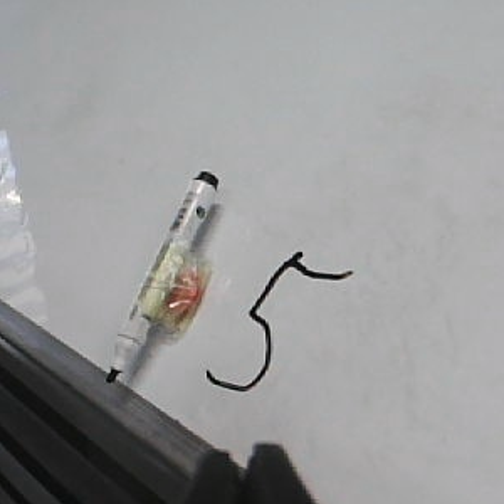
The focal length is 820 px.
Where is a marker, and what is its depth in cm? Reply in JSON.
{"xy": [147, 309], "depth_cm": 45.0}
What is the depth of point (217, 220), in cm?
48.7
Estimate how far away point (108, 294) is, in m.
0.52
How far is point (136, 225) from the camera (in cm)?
53.4
